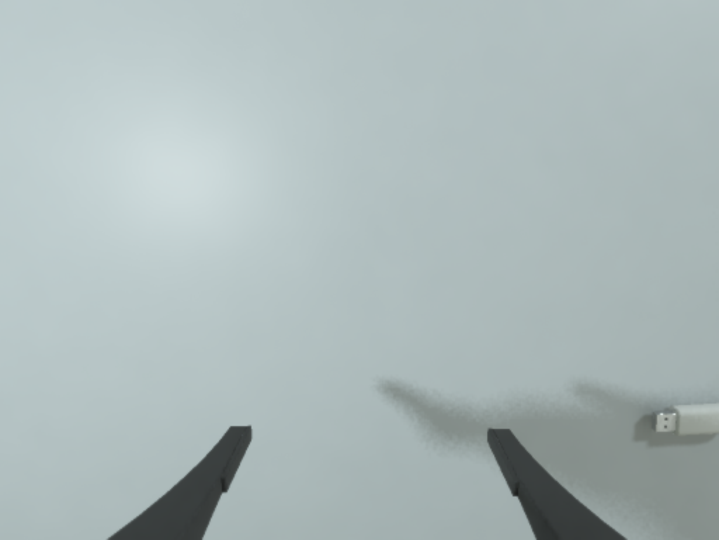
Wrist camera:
nearest pick (point 382,515, point 260,7): point 260,7
real distance the USB stick at 687,419 to point 712,90: 7.6 inches
depth to the USB stick at 687,419: 9.7 inches
point 13,208 observed depth: 9.4 inches
d(point 159,16, point 13,208): 5.5 inches
